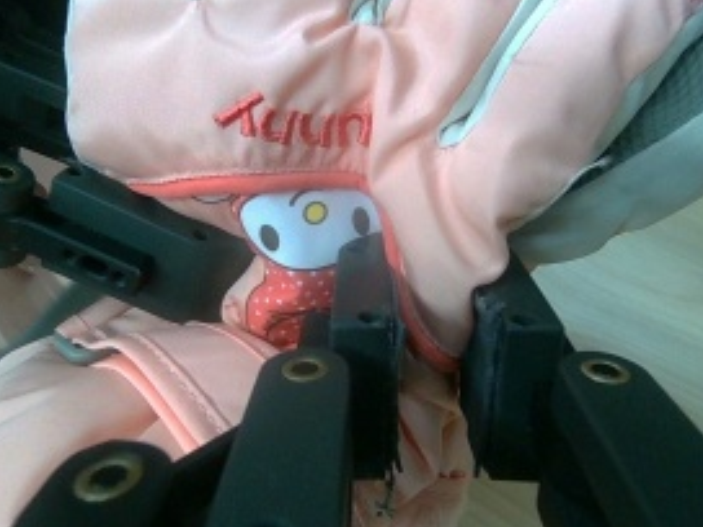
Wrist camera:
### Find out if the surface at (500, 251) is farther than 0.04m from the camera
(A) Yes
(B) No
A

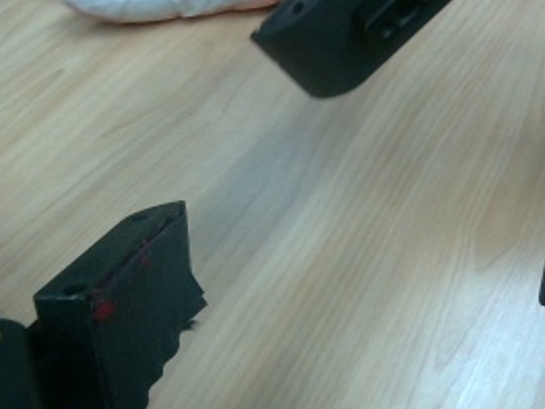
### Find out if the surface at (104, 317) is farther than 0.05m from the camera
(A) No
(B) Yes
B

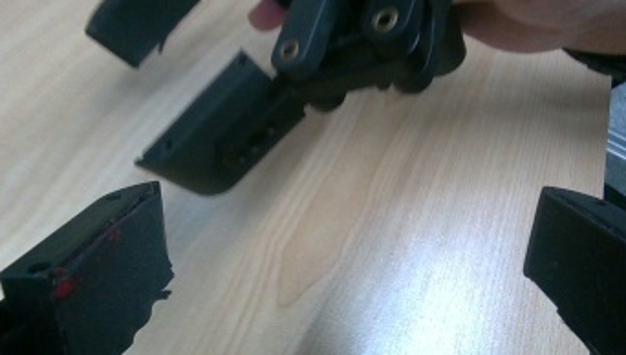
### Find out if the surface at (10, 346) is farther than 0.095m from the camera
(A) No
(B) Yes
A

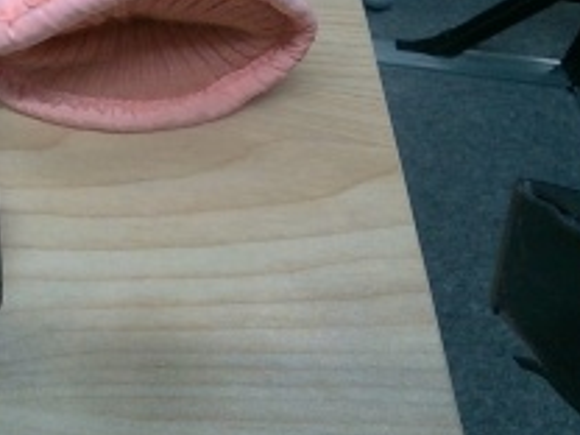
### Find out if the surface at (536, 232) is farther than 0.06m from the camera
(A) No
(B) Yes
B

